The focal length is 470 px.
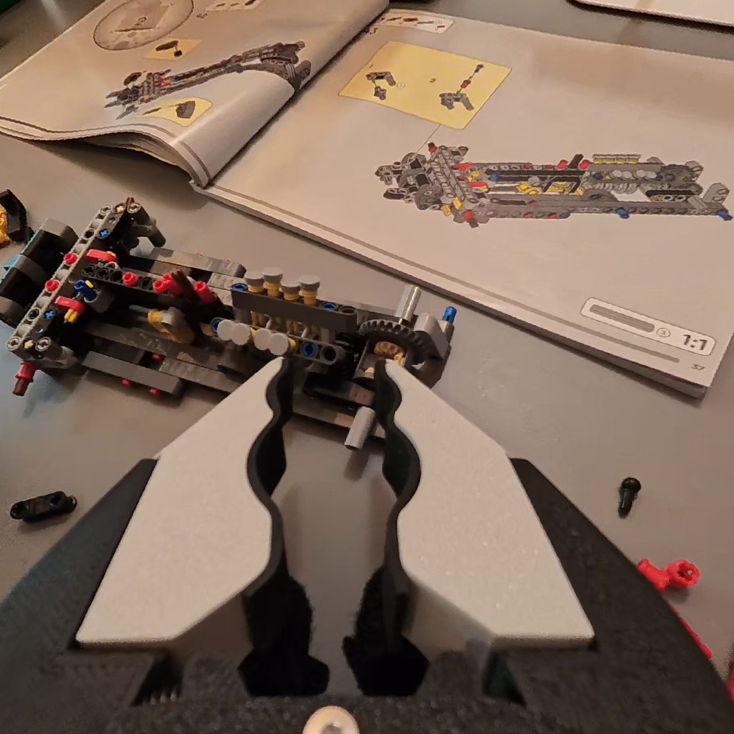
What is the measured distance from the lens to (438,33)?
0.32 meters

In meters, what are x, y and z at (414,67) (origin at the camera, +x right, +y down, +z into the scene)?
(0.027, -0.178, 0.306)

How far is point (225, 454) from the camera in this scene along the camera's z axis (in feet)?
0.30

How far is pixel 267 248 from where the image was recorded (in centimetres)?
25.0

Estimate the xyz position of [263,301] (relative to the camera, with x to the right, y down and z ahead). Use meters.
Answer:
(-0.042, -0.025, 0.189)

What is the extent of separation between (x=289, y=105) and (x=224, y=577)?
30.5 centimetres

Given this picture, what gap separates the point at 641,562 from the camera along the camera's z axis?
0.482 feet

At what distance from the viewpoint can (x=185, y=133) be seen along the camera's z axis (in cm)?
26.3

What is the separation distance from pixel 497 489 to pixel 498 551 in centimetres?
1.5

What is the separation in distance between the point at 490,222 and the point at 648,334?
8.6 centimetres

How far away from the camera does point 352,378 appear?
0.591 ft

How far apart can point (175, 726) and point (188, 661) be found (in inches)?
0.53

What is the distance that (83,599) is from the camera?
63mm

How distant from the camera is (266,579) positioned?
6.7 cm

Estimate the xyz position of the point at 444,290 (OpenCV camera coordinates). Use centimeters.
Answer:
(3.4, -3.3, 21.7)

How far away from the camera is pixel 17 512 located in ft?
0.59
